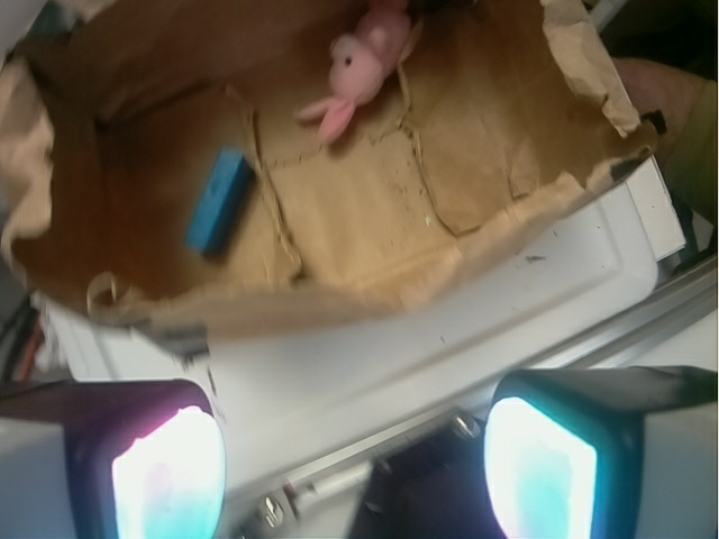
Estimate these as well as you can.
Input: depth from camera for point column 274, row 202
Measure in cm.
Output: 26.1 centimeters
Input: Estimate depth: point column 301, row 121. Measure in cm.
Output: 27.0 centimeters
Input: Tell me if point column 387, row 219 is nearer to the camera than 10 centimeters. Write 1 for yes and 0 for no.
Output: 0
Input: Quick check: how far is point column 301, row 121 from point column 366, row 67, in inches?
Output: 2.4 inches
